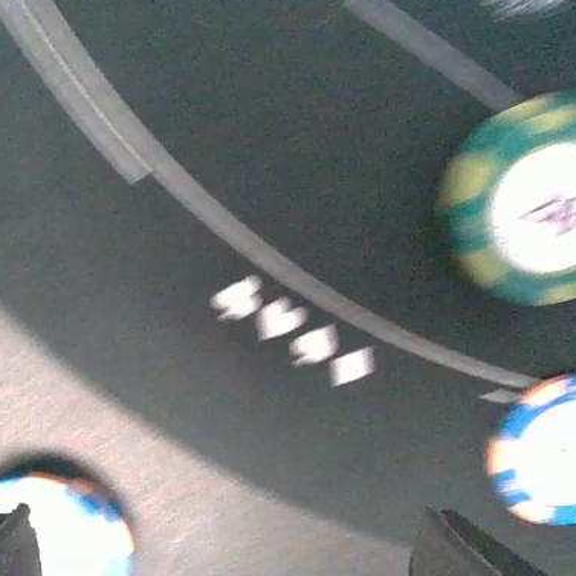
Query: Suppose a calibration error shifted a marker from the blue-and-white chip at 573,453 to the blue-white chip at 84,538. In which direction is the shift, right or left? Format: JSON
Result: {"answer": "left"}
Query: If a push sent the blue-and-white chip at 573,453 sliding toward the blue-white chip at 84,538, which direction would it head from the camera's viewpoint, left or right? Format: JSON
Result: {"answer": "left"}
